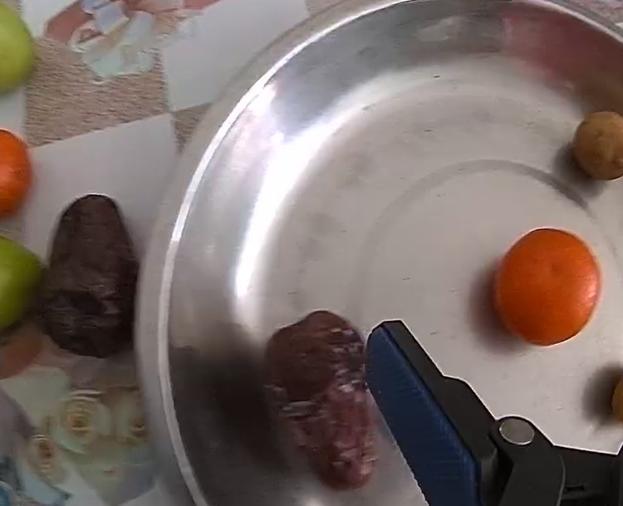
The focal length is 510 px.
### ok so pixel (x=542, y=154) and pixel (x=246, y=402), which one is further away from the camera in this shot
Pixel (x=542, y=154) is the more distant one.

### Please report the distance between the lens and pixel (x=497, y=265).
0.177 m, roughly.

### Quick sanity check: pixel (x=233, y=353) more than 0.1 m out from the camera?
yes

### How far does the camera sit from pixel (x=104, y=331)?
It's roughly 0.143 m from the lens.

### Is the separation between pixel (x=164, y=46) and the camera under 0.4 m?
yes

